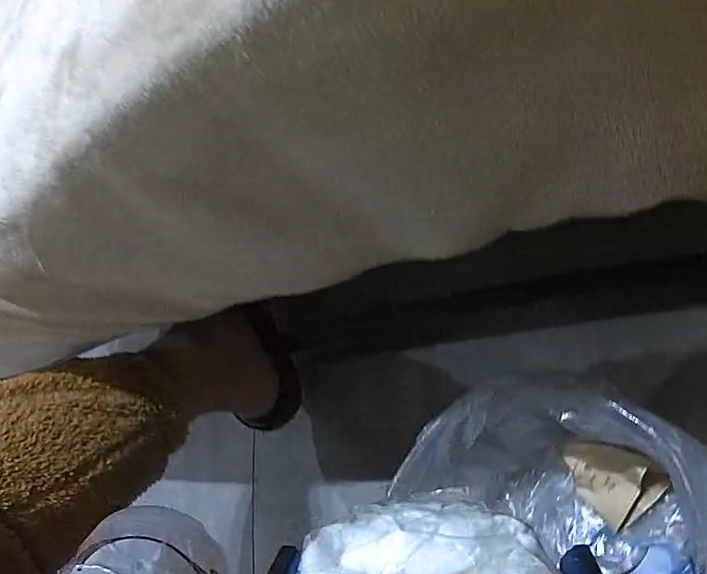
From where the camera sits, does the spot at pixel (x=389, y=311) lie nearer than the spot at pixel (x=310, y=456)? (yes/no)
Yes.
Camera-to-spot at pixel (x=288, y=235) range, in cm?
23.8 centimeters.
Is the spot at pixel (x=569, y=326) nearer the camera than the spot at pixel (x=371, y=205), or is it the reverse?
The spot at pixel (x=371, y=205).
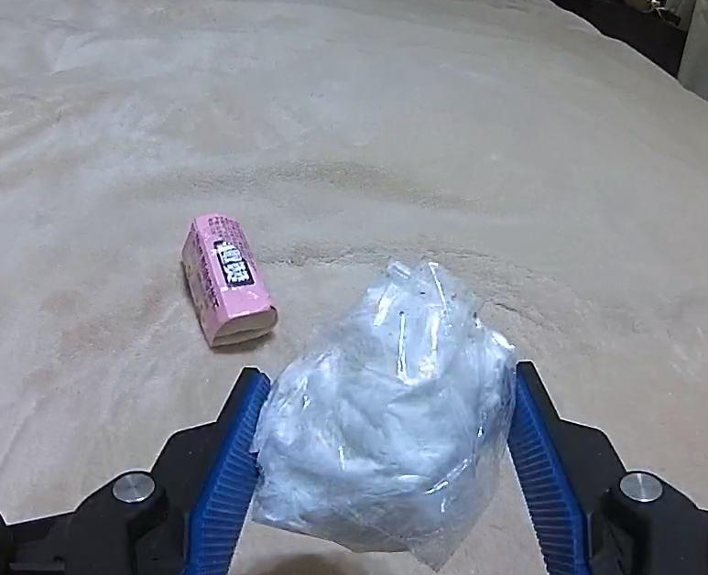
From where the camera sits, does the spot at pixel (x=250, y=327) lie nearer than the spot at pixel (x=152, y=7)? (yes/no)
Yes.
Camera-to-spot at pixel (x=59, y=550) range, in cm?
6.8 centimeters.
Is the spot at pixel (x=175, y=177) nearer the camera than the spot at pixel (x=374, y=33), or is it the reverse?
The spot at pixel (x=175, y=177).
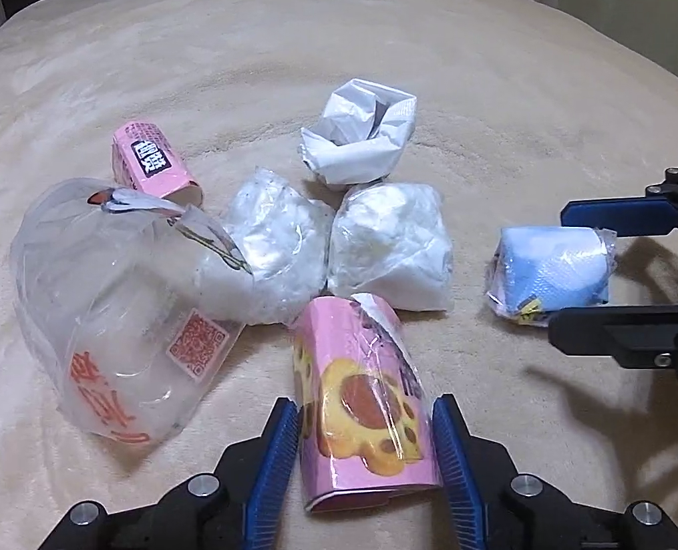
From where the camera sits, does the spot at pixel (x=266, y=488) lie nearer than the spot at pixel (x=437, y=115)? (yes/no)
Yes.
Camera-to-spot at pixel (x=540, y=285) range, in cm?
14.2 centimeters.
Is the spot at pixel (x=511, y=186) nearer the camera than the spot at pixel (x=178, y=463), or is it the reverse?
The spot at pixel (x=178, y=463).
